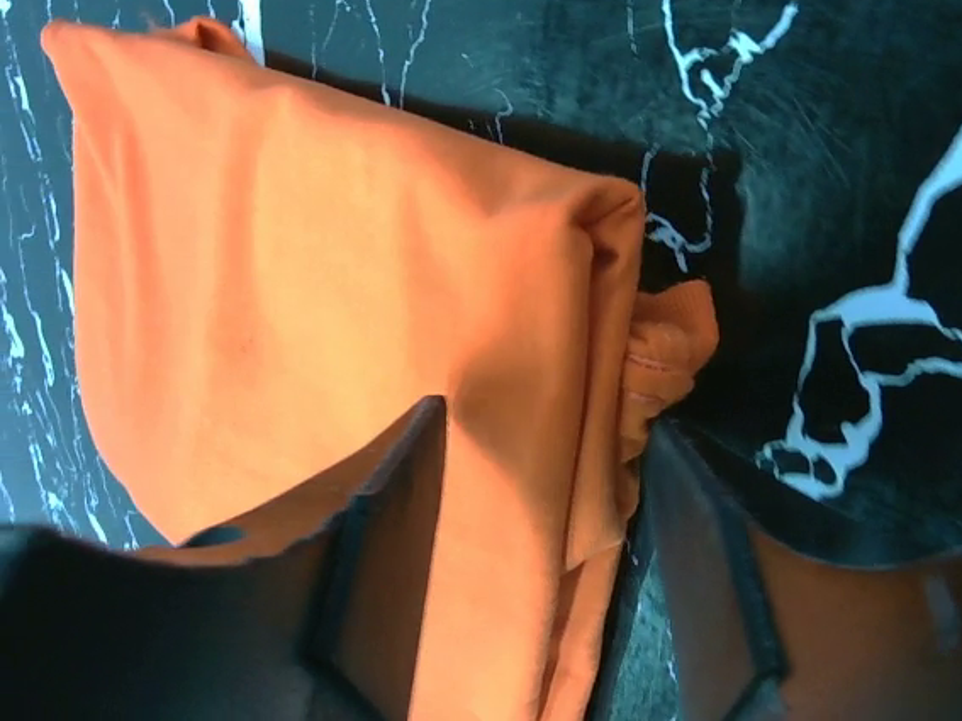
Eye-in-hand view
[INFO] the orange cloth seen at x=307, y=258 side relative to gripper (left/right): left
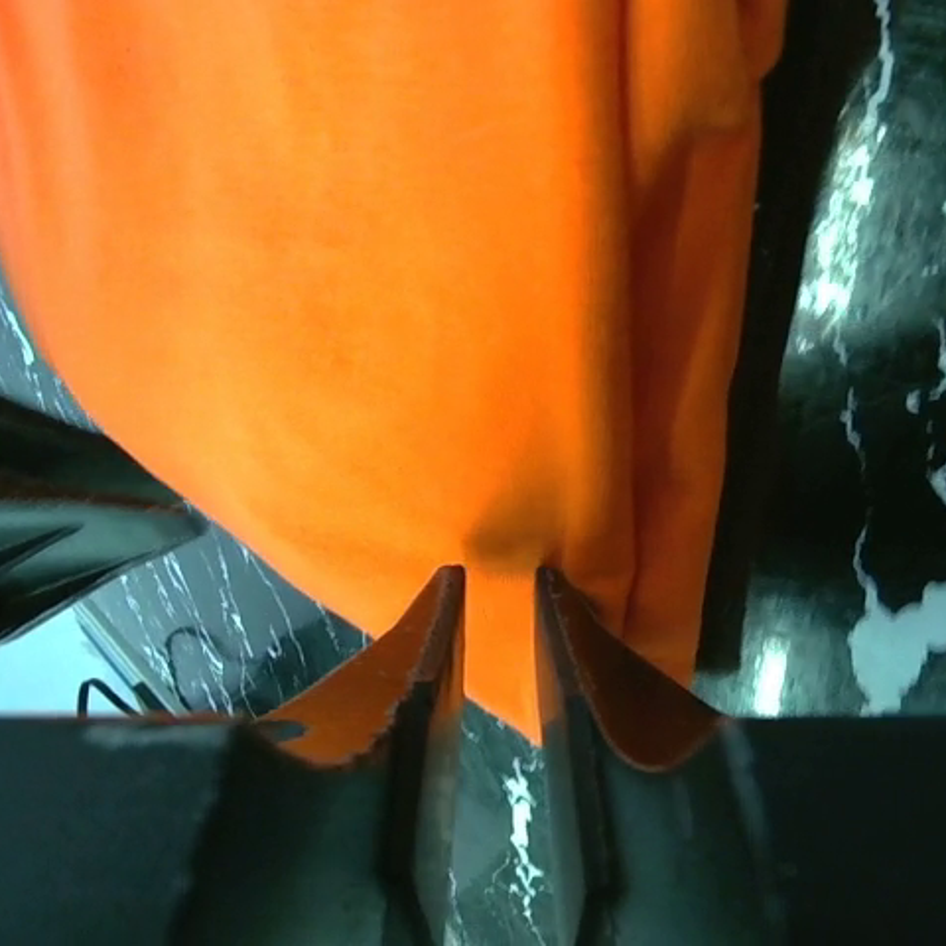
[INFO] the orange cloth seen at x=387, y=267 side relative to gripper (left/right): left
